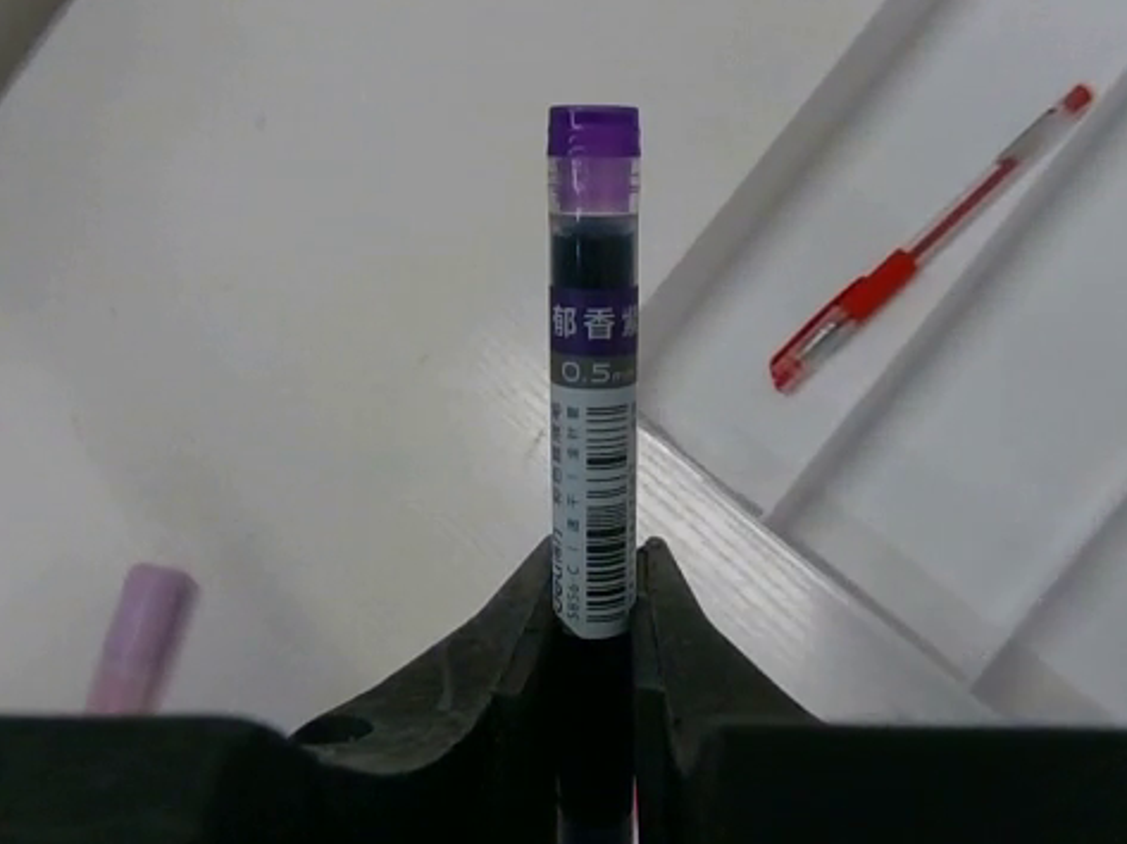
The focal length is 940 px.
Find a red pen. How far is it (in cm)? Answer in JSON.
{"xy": [861, 301], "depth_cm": 33.5}
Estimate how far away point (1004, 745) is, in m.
0.033
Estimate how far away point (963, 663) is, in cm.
30.9
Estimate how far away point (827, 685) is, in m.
0.322
